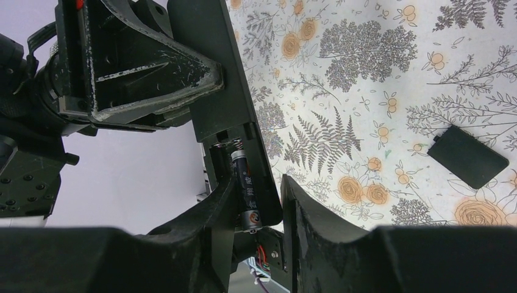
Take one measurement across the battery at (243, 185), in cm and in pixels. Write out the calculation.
True size ≈ 4.4 cm
Edges: (236, 151), (253, 232)
Size in pixels = sqrt((253 - 236)^2 + (232 - 151)^2) = 83 px
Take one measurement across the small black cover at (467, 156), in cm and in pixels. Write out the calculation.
True size ≈ 3.8 cm
Edges: (456, 174), (478, 141)
Size in pixels = sqrt((478 - 456)^2 + (174 - 141)^2) = 40 px
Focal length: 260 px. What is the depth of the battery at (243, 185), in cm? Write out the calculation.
Distance from the camera = focal length * true size / size in pixels = 260 * 4.4 / 83 = 13.8 cm
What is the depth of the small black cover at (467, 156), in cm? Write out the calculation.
Distance from the camera = focal length * true size / size in pixels = 260 * 3.8 / 40 = 24.7 cm
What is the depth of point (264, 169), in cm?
13.8
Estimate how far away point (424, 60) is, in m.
0.272
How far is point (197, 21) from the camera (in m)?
0.155
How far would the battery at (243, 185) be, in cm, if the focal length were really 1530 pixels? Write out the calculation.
Distance from the camera = focal length * true size / size in pixels = 1530 * 4.4 / 83 = 81.1 cm
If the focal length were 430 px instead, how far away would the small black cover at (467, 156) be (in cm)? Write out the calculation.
Distance from the camera = focal length * true size / size in pixels = 430 * 3.8 / 40 = 40.9 cm
